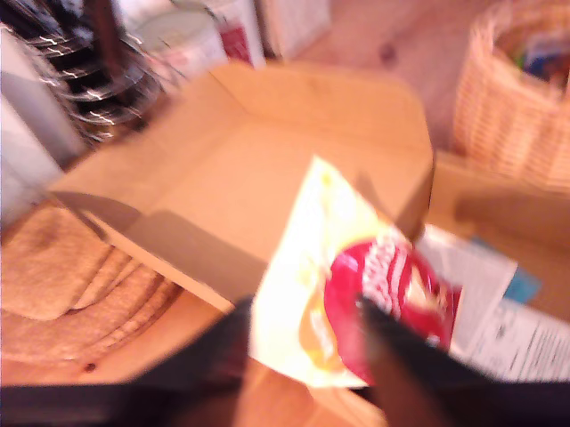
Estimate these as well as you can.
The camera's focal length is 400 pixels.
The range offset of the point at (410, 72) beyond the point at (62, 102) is 4.7in.
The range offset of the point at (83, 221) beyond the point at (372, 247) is 2.4in.
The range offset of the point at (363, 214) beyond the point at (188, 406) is 7.3in.
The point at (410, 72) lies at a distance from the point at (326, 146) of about 9.6in.
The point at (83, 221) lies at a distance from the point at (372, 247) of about 8.7in.
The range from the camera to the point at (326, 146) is 14.6in.
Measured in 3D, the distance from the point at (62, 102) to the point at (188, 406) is 17.0in.
